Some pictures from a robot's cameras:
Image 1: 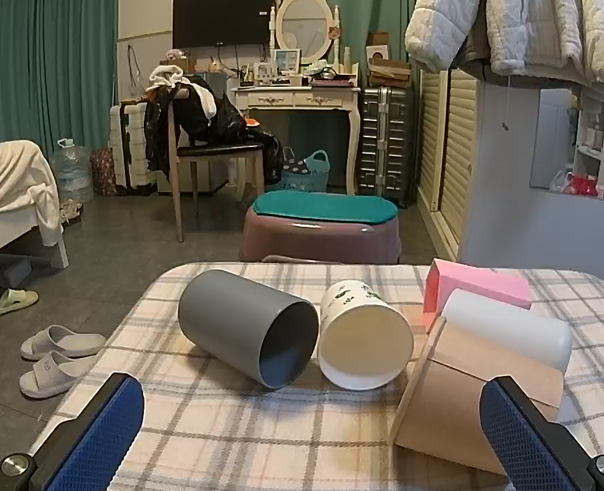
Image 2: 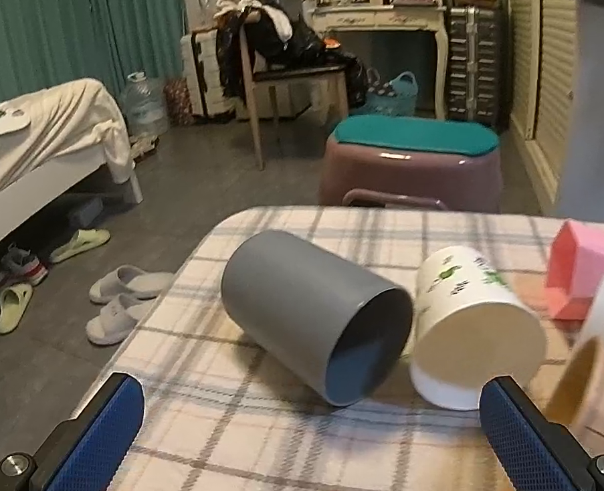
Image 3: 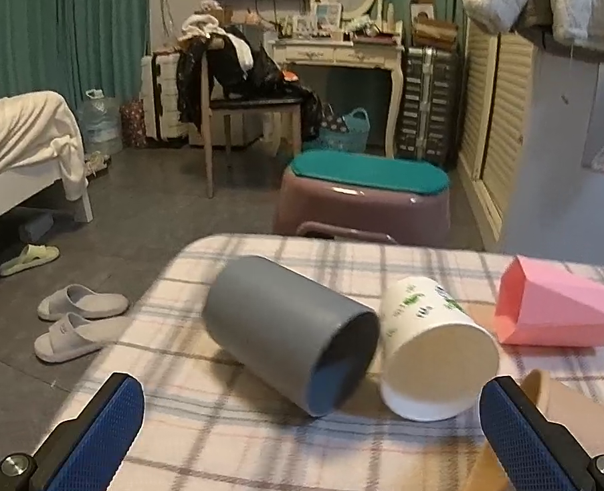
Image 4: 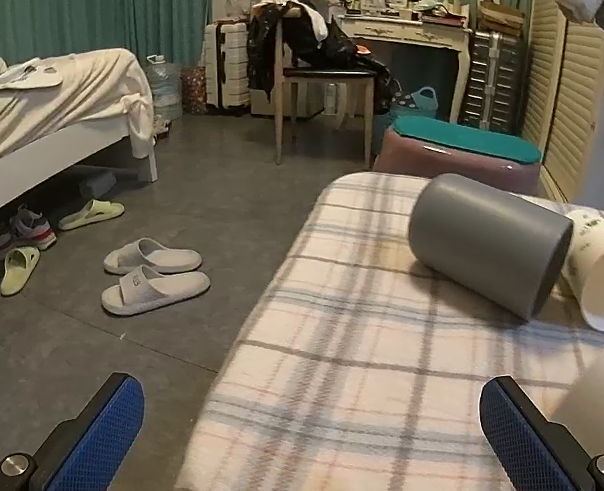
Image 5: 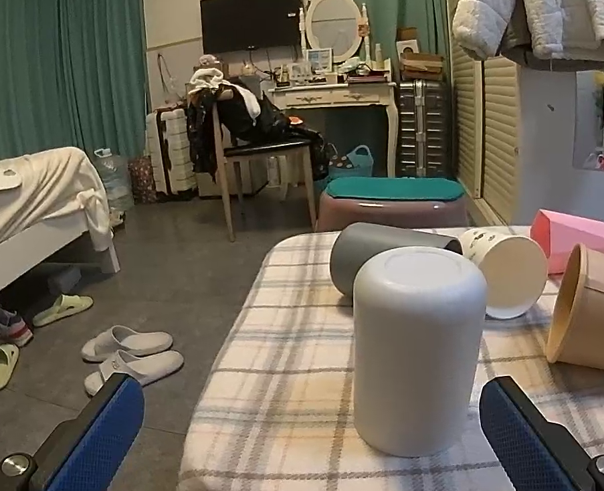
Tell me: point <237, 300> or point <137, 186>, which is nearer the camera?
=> Point <237, 300>
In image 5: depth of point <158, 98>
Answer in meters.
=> 2.99 m
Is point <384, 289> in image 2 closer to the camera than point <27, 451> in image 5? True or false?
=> True
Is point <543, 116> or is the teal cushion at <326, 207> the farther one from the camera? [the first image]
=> Point <543, 116>
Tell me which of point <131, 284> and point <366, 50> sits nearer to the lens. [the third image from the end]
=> Point <131, 284>
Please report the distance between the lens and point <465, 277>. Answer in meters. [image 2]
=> 0.20 m
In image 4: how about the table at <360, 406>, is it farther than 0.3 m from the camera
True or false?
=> False
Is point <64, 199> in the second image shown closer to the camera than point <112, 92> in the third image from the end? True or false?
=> True
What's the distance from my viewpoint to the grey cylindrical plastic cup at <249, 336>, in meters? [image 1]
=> 0.28 m
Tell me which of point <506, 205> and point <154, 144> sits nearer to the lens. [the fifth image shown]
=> Point <506, 205>
